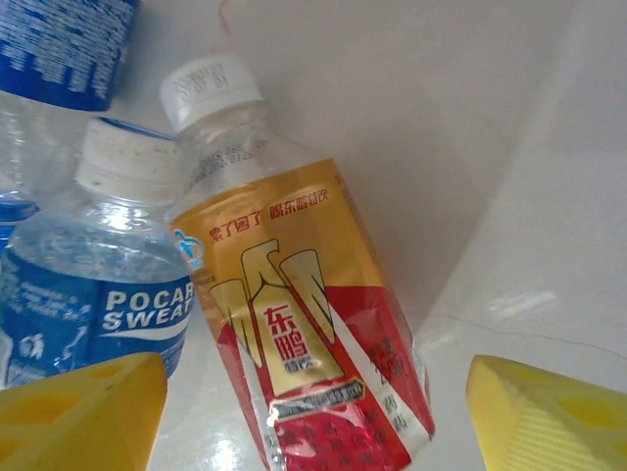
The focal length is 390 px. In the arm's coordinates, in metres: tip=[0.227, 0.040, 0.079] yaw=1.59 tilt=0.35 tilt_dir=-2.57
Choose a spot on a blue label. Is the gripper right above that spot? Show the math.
Blue label: at (66, 323)
Going straight down, the gripper lands at: (322, 358)
Gap right in the image ≈ -0.075 m
Gap up in the image ≈ 0.005 m
Image right, in the arm's axes = (cos(yaw), sin(yaw)) = (cos(1.59), sin(1.59)) = (-0.019, 1.000)
Image up, in the arm's axes = (-sin(yaw), cos(yaw)) = (-1.000, -0.019)
Move = gap right · image right + gap up · image up = -0.075 · (-0.019, 1.000) + 0.005 · (-1.000, -0.019) = (-0.004, -0.075) m
Target = tip + move = (0.227, 0.040) + (-0.004, -0.075) = (0.223, -0.035) m
Length of the move = √((-0.004)² + (-0.075)²) = 0.075 m
Lined up (within 0.02 m)? 0.075 ≥ 0.02, so no
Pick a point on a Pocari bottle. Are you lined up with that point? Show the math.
Pocari bottle: at (96, 287)
Going straight down, the gripper lands at: (322, 358)
Gap right in the image ≈ -0.067 m
Gap up in the image ≈ 0.015 m
Image right, in the arm's axes = (cos(yaw), sin(yaw)) = (cos(1.59), sin(1.59)) = (-0.019, 1.000)
Image up, in the arm's axes = (-sin(yaw), cos(yaw)) = (-1.000, -0.019)
Move = gap right · image right + gap up · image up = -0.067 · (-0.019, 1.000) + 0.015 · (-1.000, -0.019) = (-0.014, -0.067) m
Target = tip + move = (0.227, 0.040) + (-0.014, -0.067) = (0.213, -0.027) m
Length of the move = √((-0.014)² + (-0.067)²) = 0.068 m
Lined up (within 0.02 m)? 0.068 ≥ 0.02, so no
